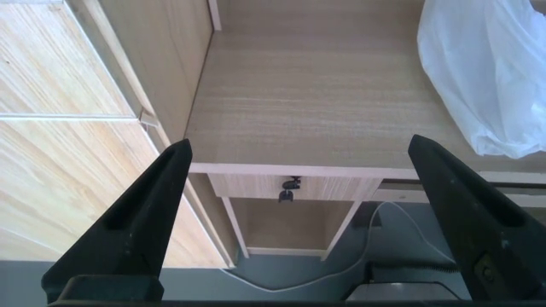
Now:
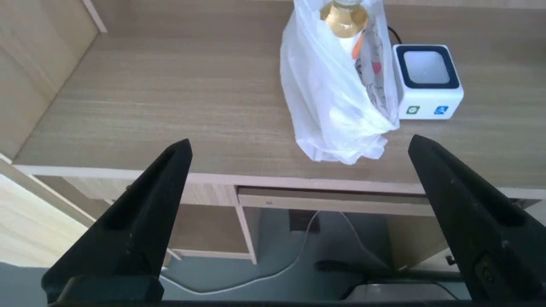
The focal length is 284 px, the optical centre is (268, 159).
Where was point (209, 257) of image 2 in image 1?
[276, 256]
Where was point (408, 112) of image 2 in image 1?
out of view
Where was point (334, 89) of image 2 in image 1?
[535, 83]
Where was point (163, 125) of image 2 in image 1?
[316, 122]
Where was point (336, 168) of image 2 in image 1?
[500, 161]
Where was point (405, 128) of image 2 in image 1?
out of view
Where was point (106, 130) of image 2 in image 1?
[260, 126]
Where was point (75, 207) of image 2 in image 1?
[200, 206]
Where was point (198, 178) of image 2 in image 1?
[367, 173]
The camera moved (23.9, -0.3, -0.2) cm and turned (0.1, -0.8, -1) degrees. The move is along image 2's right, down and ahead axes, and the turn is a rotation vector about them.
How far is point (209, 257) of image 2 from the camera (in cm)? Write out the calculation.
In image 1: (276, 256)
Lens distortion: small
Corrected for the turn = (276, 256) rotated by (-0.1, 0.8, 1) degrees = (278, 257)
Disparity in x = 278 - 209 = 69 px
Pixels from centre = 278 - 268 = 10 px
Depth = (focal length × move right - pixels from centre × move ahead) / disparity = (284 × 23.9 - 10 × (-0.2)) / 69 = (6787.6 - (-2)) / 69 = 6789.6 / 69 = 98.4 cm
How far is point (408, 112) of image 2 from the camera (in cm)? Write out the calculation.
In image 1: out of view, so can't triangulate
Depth by eye ≈ 42.4 cm
